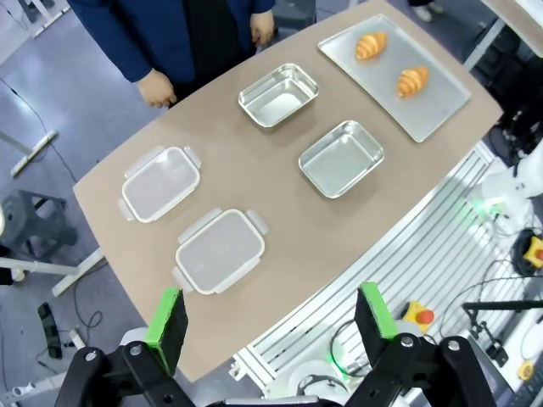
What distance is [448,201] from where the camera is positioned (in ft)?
2.775

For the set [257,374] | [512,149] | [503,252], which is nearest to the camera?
[257,374]

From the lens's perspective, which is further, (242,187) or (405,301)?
(405,301)

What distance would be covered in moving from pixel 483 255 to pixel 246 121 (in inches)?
32.21

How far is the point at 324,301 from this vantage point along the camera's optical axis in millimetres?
789

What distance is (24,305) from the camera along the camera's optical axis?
4.869 ft

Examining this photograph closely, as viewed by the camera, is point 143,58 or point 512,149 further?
point 512,149

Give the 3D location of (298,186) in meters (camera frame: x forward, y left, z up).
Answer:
(0.717, -0.063, 0.049)

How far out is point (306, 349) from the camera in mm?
754

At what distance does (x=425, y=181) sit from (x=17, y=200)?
1715 millimetres

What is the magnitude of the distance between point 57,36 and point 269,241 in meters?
2.889

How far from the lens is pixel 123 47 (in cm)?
61.6

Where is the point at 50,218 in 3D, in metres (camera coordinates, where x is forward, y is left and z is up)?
(1.575, 1.378, -0.064)

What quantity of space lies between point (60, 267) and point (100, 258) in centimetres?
25.1

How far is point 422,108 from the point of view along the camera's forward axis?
30.15 inches

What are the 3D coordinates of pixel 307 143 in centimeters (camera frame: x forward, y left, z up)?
(74.4, -8.9, 15.9)

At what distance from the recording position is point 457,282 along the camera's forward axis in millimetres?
784

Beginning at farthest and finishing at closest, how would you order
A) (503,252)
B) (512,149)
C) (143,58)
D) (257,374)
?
(512,149), (503,252), (257,374), (143,58)

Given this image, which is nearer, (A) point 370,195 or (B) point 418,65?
(A) point 370,195

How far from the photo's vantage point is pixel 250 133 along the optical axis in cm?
75.3

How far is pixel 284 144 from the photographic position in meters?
0.744

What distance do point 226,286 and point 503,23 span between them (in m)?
1.892

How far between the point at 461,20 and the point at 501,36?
2.000 ft
